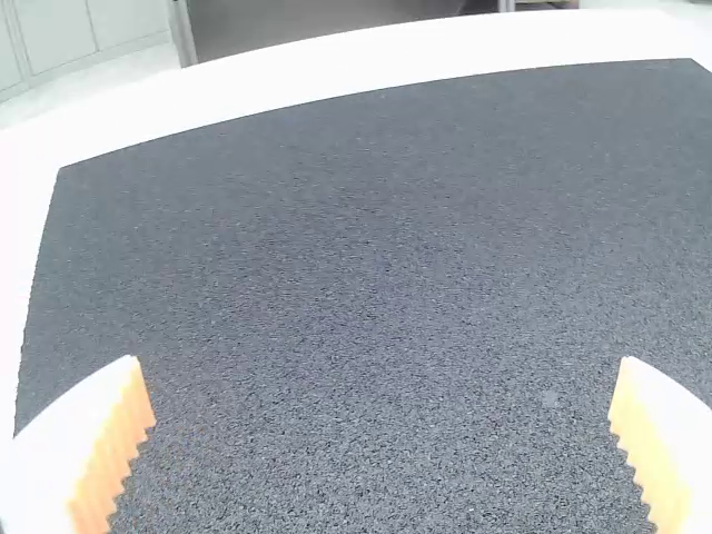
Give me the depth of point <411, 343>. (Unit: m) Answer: 0.446 m.
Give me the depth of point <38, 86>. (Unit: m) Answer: 2.918 m.
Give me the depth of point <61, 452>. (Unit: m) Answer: 0.093 m.
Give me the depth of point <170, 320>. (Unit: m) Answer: 0.471 m.
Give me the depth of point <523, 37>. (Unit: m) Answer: 0.900 m.
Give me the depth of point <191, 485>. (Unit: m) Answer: 0.362 m.
